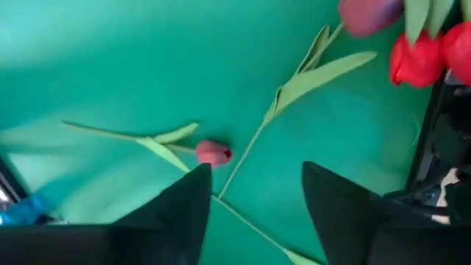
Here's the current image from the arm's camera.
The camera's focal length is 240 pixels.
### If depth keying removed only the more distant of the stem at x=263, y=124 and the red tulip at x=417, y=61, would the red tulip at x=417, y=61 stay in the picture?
yes

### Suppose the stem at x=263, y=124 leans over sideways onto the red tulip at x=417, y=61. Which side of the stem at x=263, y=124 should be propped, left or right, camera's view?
right

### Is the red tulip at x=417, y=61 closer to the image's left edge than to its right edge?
no

